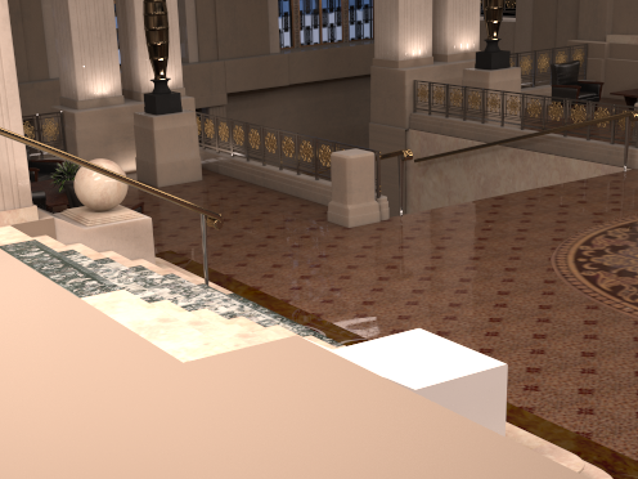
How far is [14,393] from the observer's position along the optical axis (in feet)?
19.6

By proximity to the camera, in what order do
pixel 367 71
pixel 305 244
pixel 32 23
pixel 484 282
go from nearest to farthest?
pixel 484 282
pixel 305 244
pixel 32 23
pixel 367 71

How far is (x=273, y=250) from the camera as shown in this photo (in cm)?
1243

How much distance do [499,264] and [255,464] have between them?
6.89 meters

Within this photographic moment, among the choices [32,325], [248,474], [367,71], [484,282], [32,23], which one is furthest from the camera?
[367,71]

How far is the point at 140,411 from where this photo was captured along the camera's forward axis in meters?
5.68

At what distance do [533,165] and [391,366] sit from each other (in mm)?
11206

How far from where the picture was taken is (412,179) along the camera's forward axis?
19882mm

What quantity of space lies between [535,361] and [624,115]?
24.2 ft

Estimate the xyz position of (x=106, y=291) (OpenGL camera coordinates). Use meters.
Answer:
(-1.47, -0.35, -7.76)

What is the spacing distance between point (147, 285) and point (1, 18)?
261cm

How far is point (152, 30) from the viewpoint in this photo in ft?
51.6

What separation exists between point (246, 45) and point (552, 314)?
1686cm

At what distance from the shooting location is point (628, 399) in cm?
813

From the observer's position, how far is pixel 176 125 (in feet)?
52.3

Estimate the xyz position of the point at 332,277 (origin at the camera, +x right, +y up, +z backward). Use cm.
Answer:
(13, -38, -1134)

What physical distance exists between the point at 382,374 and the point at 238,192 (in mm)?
9123

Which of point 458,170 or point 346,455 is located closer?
point 346,455

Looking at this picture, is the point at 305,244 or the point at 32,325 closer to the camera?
the point at 32,325

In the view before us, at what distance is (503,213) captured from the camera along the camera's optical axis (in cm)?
1368

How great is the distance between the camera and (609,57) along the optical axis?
2210 cm

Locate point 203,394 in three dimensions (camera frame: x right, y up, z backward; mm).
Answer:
(-602, -810, -5883)

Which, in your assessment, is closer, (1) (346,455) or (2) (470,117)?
(1) (346,455)
